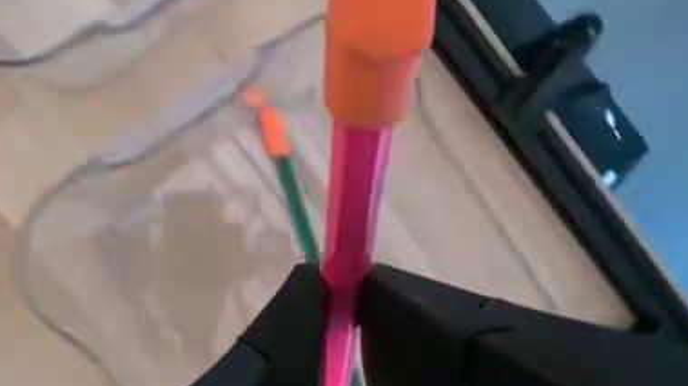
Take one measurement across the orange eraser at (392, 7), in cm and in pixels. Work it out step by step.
Physical size ≈ 1.1 cm
Edges: (329, 3), (434, 11)
Apparent size = sqrt((434 - 329)^2 + (11 - 3)^2) = 105 px
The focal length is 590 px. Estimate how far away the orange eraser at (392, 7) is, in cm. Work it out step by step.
Depth = focal length * physical size / apparent size = 590 * 1.1 / 105 = 6.2 cm
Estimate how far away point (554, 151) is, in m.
0.33
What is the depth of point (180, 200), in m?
0.32
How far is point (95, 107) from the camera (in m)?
0.31
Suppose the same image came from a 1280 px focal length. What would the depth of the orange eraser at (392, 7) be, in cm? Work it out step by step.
Depth = focal length * physical size / apparent size = 1280 * 1.1 / 105 = 13.4 cm
